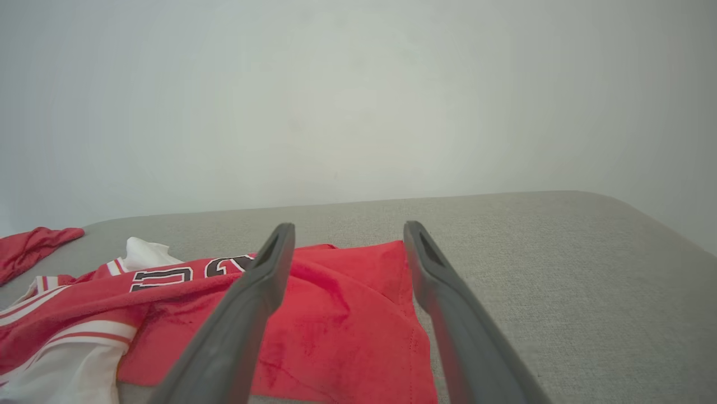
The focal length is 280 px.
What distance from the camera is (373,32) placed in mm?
518

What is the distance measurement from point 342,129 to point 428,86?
0.197m

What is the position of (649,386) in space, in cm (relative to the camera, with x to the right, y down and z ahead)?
(19.7, 12.5, 16.9)

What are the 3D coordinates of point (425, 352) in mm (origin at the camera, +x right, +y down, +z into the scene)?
(48, 106, 190)

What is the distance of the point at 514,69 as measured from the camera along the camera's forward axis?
51.4 centimetres

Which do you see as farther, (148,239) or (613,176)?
(613,176)

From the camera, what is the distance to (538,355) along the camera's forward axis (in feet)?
0.653

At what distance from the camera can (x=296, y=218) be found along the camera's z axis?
441 millimetres

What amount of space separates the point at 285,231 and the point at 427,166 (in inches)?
21.51

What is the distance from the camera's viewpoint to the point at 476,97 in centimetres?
54.2

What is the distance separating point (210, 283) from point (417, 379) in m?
0.184

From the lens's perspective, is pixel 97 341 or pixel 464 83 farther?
pixel 464 83

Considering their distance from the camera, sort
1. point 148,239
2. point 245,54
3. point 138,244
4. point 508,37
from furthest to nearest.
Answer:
point 245,54
point 508,37
point 148,239
point 138,244

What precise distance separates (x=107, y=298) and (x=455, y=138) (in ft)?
1.940

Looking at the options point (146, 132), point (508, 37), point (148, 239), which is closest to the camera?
point (148, 239)

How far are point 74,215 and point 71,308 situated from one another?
840 mm

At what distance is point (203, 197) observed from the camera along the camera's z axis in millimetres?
711

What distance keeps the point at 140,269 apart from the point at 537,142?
70.3cm

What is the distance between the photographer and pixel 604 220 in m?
0.355

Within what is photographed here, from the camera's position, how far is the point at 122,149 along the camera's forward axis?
2.246 feet

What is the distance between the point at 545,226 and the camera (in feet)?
1.142

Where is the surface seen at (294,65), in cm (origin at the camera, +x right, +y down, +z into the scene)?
(-12.7, -27.6, 55.8)

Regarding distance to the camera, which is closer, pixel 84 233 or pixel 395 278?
pixel 395 278
